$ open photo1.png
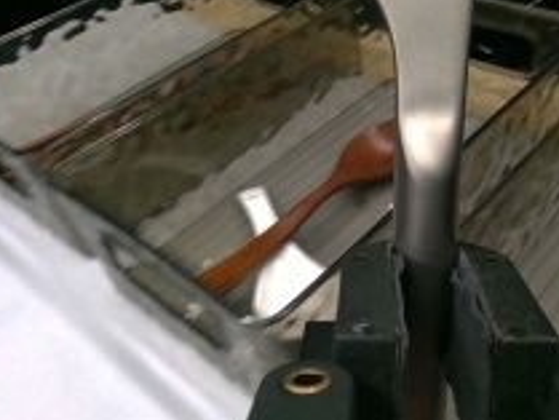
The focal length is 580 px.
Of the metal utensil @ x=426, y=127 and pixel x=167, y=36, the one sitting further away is pixel x=167, y=36.
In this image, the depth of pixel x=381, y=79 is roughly 17.2 inches.
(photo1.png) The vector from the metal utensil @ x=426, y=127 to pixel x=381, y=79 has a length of 14.1 inches.
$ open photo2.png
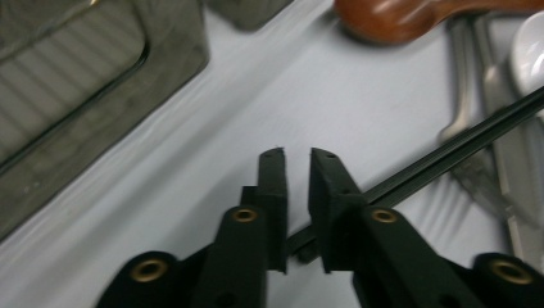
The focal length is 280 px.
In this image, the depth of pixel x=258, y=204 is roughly 3.0 inches.
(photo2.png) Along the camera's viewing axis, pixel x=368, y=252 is 2.5 inches out.
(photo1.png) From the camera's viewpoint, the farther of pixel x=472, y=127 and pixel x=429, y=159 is pixel x=472, y=127.
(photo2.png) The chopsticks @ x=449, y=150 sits 5.4 inches from the camera.
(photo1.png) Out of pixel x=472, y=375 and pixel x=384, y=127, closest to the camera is pixel x=472, y=375.
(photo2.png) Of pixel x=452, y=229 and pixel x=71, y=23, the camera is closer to pixel x=71, y=23.
